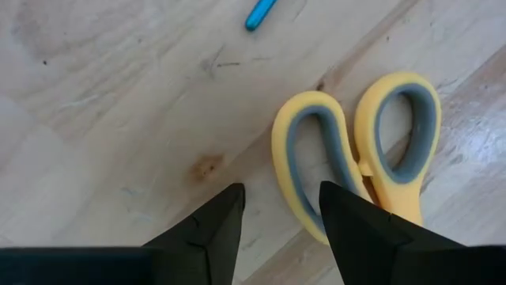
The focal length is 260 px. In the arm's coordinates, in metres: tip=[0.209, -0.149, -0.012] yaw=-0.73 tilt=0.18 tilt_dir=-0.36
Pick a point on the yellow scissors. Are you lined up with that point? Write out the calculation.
Yellow scissors: pixel (383, 180)
Where the gripper would land: (278, 190)
Offset right in the picture ≈ 0.043 m
Offset up in the picture ≈ 0.005 m
Picture right, in the arm's axes = (cos(yaw), sin(yaw)) = (cos(-0.73), sin(-0.73)) = (0.745, -0.667)
Picture up, in the arm's axes = (-sin(yaw), cos(yaw)) = (0.667, 0.745)
Move = offset right · picture right + offset up · picture up = 0.043 · (0.745, -0.667) + 0.005 · (0.667, 0.745) = (0.035, -0.025) m
Goal = tip + move = (0.209, -0.149) + (0.035, -0.025) = (0.244, -0.174) m
Distance to move = √(0.035² + (-0.025)²) = 0.043 m
Lined up (within 0.02 m)? 0.043 ≥ 0.02, so no
